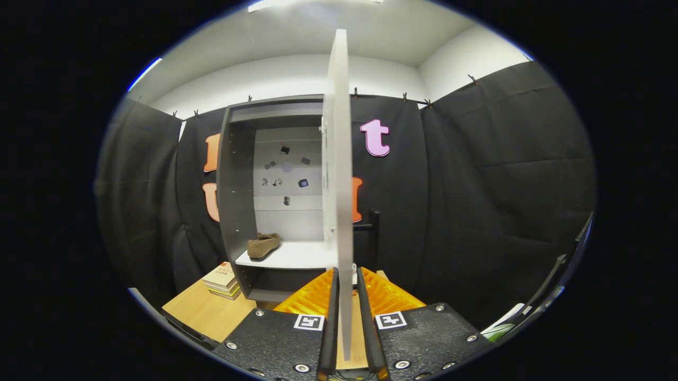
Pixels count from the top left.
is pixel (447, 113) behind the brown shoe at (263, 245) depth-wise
Yes
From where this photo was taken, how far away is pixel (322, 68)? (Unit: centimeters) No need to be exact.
87 cm
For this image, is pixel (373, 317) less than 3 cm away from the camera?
No
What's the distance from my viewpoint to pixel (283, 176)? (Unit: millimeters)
681 mm
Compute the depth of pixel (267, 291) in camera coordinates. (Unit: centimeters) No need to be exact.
50 cm
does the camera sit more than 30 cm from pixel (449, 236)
Yes
